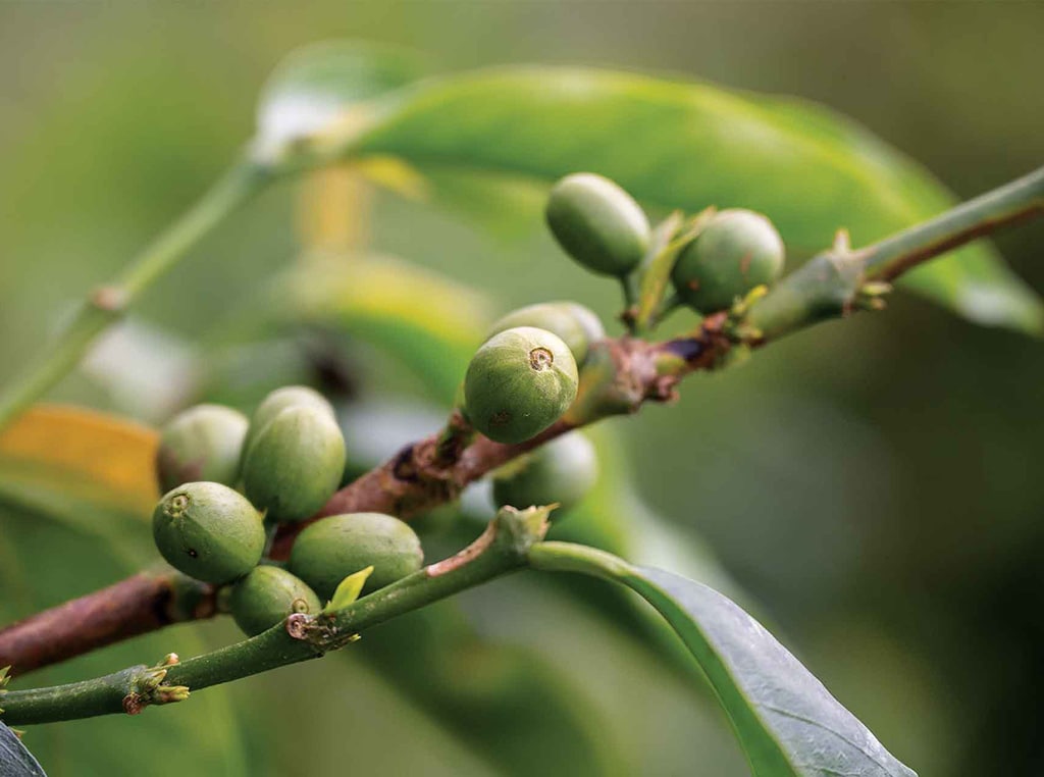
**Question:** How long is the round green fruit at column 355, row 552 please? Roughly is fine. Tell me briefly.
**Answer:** It's 13 millimeters long.

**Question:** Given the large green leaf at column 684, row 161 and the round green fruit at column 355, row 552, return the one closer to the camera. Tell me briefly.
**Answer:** The round green fruit is nearer.

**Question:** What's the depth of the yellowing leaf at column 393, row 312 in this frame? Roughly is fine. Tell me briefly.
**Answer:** Around 291 millimeters.

